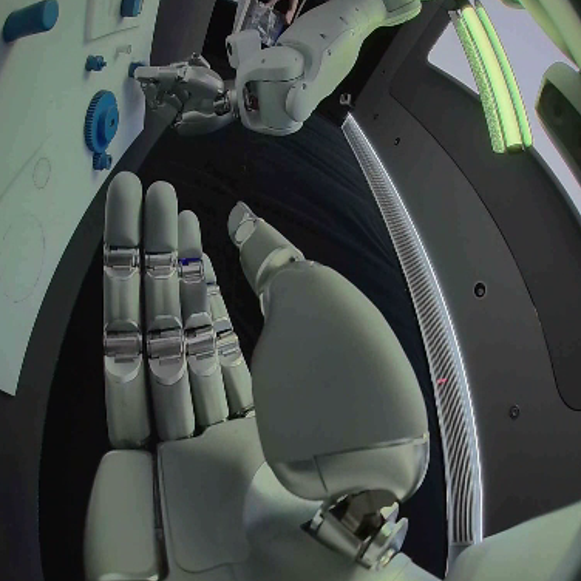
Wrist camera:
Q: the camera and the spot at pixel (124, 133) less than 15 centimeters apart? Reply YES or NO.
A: NO
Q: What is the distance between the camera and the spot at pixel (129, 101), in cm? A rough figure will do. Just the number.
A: 19
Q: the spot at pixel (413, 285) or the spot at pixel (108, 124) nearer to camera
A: spot at pixel (108, 124)
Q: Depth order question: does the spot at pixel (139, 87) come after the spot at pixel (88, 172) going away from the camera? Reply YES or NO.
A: YES
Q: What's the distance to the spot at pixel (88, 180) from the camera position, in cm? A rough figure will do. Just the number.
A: 16
